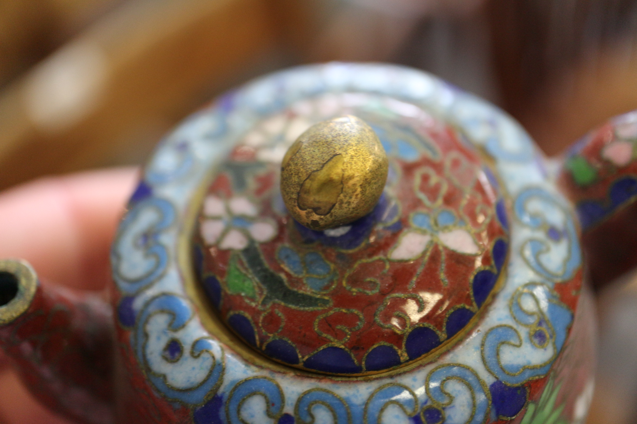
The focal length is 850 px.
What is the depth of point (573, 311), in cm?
10.8
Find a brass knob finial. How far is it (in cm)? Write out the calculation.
Position in the image: (333, 173)
Edges: (297, 220), (369, 126)
Size in pixels = sqrt((369 - 297)**2 + (220 - 126)**2) = 118 px
Actual size ~ 1.4 cm
Depth = focal length * actual size / size in pixels = 850 * 1.4 / 118 = 10.1 cm
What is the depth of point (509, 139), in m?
0.122
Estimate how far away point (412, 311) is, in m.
0.103
